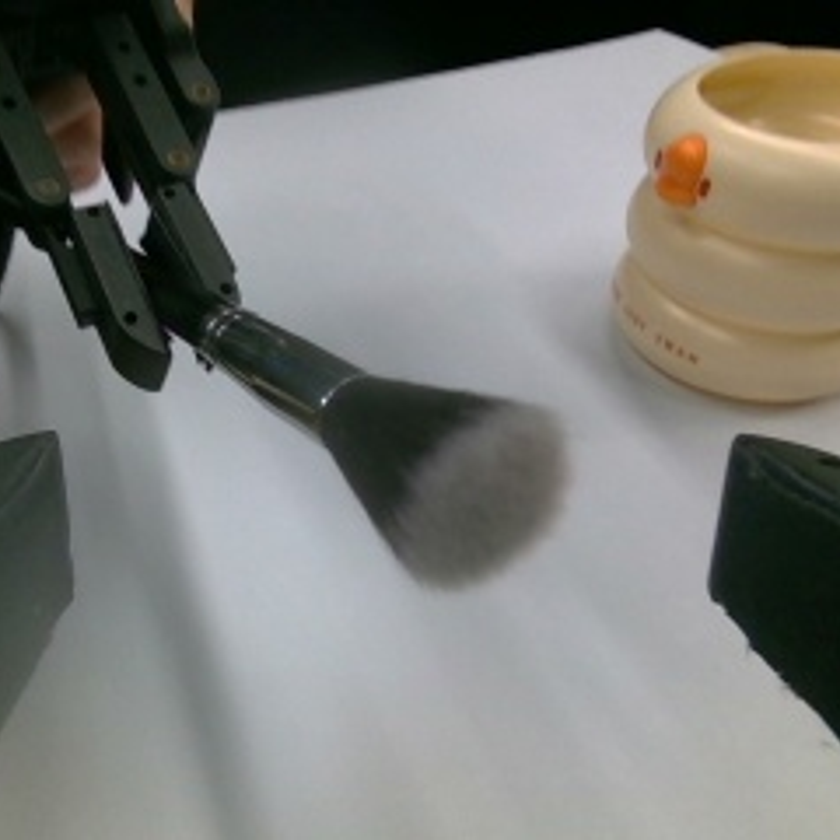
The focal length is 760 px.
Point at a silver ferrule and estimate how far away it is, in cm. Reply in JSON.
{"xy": [292, 376], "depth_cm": 12.3}
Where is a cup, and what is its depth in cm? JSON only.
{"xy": [785, 218], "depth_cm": 23.0}
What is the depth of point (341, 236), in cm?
39.7
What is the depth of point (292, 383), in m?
0.122
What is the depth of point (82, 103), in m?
0.215
